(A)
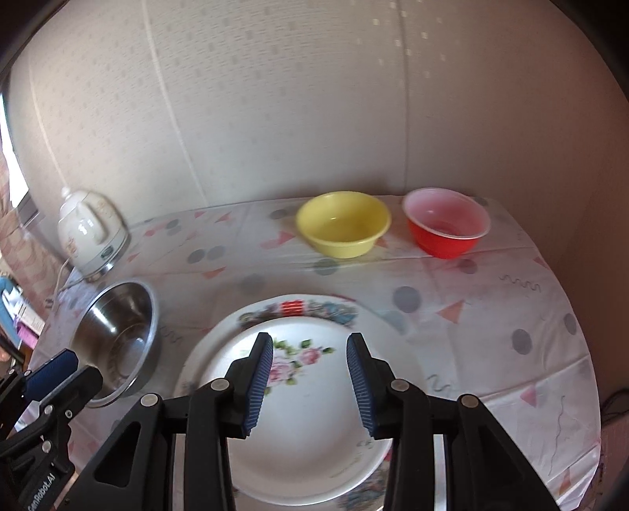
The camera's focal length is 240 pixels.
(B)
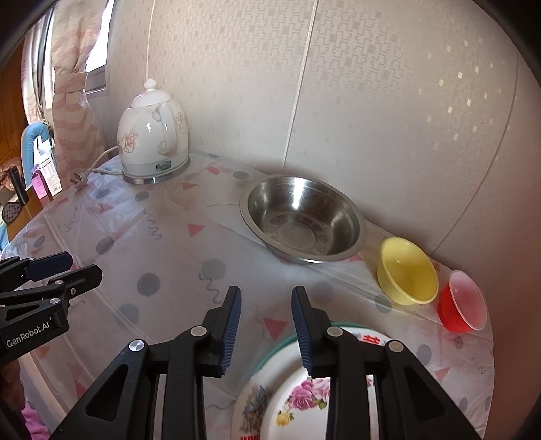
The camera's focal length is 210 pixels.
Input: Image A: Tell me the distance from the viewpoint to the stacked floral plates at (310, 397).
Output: Approximately 0.177 m
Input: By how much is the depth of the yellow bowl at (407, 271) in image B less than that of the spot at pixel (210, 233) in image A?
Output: 0.097 m
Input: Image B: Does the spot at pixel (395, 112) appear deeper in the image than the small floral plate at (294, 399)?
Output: Yes
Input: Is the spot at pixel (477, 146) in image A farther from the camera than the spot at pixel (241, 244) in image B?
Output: Yes
